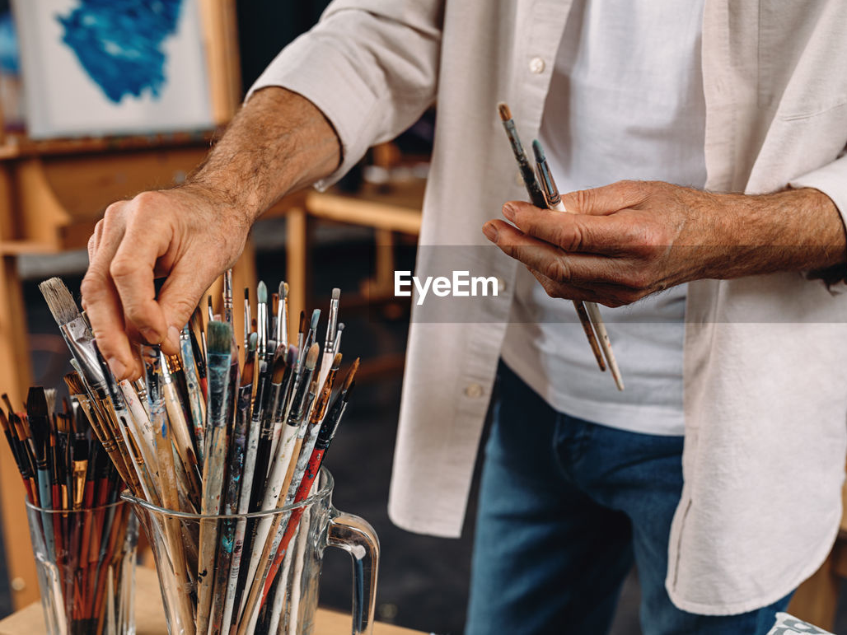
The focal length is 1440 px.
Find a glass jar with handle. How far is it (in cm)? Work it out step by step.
Location: (257, 564)
Edge pixels: (158, 568), (376, 560)
Span in the image = √((376 − 158)² + (568 − 560)²) = 218 px
Real span ≈ 14.1 cm
Distance = focal length × real span / span in the image = 1440 × 14.1 / 218 = 93.1 cm
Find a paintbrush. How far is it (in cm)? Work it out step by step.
Location: (278, 479)
Edge pixels: (244, 623), (311, 346)
Span in the image = √((311 − 244)² + (623 − 346)²) = 285 px
Real span ≈ 18.5 cm
Distance = focal length × real span / span in the image = 1440 × 18.5 / 285 = 93.5 cm
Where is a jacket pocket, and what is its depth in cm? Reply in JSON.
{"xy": [816, 25], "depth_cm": 112.3}
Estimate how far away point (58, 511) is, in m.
1.016
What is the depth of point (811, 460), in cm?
121.5
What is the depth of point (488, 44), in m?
1.296
